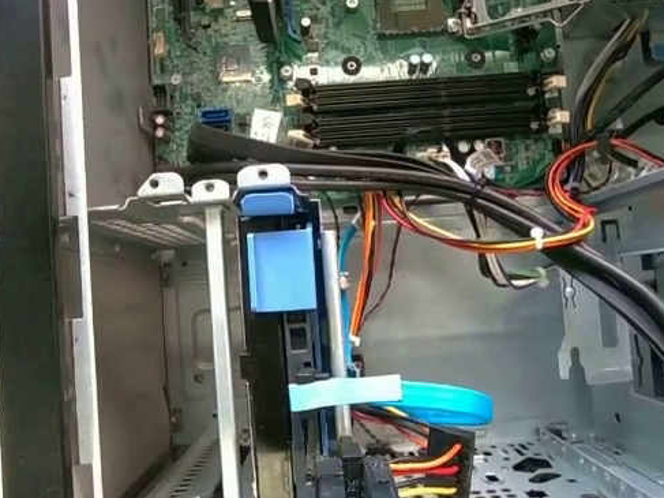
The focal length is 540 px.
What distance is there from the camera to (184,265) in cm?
33.1

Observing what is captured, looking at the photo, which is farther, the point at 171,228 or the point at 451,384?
the point at 451,384

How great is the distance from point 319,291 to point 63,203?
0.282 ft

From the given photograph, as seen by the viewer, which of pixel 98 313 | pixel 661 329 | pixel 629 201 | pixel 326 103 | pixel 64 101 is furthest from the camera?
pixel 326 103

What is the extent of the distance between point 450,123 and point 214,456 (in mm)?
226

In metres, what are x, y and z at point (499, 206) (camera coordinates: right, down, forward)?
(0.079, -0.020, 0.255)

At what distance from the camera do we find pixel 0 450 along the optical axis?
0.154m

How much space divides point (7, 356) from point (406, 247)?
9.15 inches

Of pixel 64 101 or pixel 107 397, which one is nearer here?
pixel 64 101

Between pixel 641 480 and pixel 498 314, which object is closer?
pixel 641 480

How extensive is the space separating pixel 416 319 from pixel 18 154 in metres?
0.238

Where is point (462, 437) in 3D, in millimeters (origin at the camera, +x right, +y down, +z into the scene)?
(44, 64, 181)

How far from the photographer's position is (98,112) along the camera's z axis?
0.806 ft

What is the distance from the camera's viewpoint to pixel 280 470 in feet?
0.572

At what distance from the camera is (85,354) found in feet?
0.535

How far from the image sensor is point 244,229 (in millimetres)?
181

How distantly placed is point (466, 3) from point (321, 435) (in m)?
0.268

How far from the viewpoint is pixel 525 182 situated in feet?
1.013

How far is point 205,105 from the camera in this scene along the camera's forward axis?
1.056 ft

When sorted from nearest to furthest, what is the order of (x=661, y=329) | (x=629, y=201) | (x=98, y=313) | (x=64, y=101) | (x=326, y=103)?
(x=64, y=101)
(x=661, y=329)
(x=98, y=313)
(x=629, y=201)
(x=326, y=103)

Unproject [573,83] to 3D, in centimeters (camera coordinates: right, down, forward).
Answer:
(14.8, -10.1, 33.5)

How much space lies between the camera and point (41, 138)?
0.161 m

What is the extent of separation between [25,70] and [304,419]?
0.140 meters
